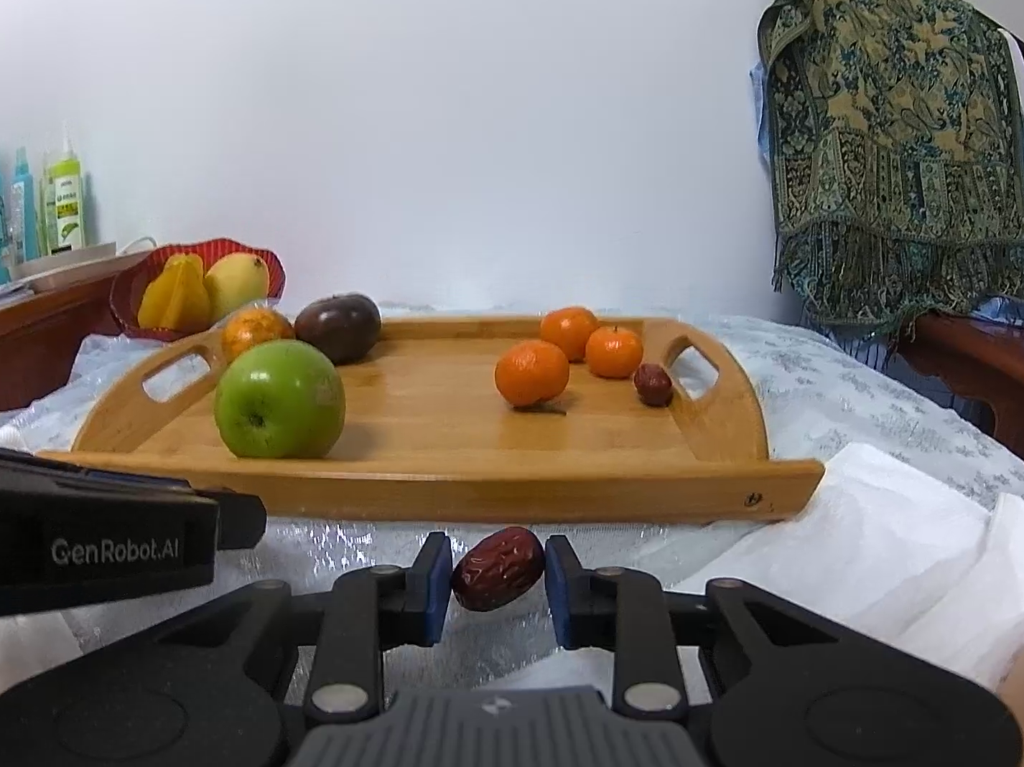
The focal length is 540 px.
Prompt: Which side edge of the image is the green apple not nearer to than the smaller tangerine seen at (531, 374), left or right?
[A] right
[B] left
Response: [A]

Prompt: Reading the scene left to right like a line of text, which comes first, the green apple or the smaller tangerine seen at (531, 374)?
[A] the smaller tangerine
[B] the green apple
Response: [B]

